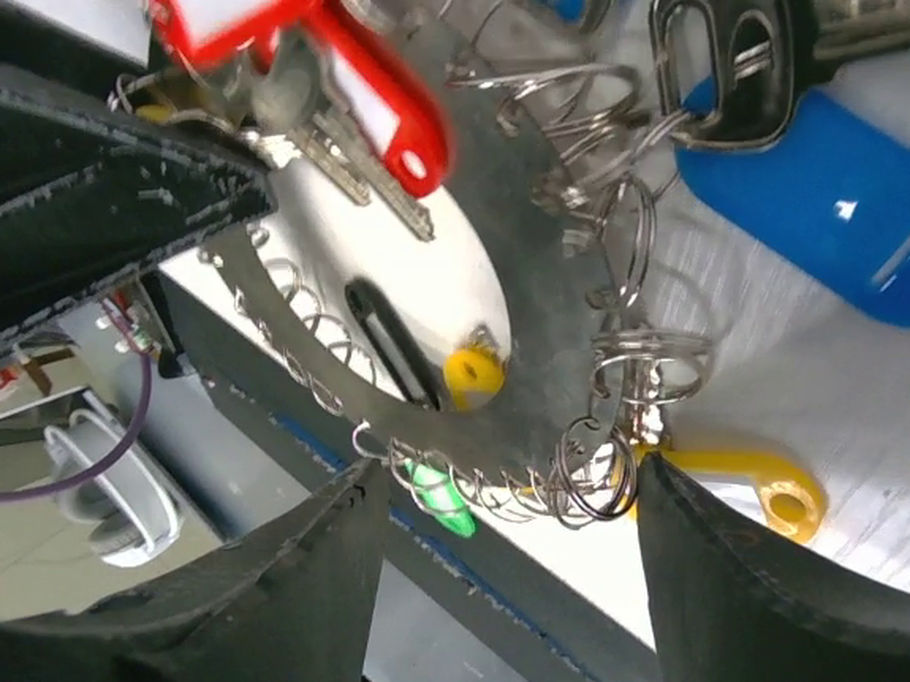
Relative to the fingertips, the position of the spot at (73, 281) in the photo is higher.
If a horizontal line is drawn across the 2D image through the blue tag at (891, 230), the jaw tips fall below it.
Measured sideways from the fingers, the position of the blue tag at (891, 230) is 5.1 cm right.
